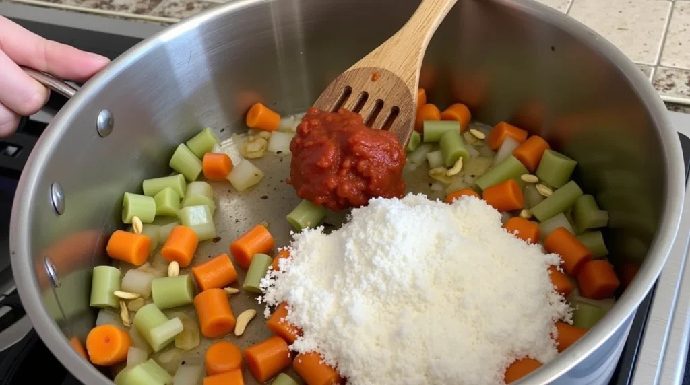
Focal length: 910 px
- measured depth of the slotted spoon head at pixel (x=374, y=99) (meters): 0.44
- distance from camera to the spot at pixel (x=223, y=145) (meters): 0.49
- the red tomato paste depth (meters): 0.42
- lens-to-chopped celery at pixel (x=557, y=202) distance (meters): 0.44
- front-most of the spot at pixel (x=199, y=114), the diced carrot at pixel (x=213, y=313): diced carrot at pixel (x=213, y=313)
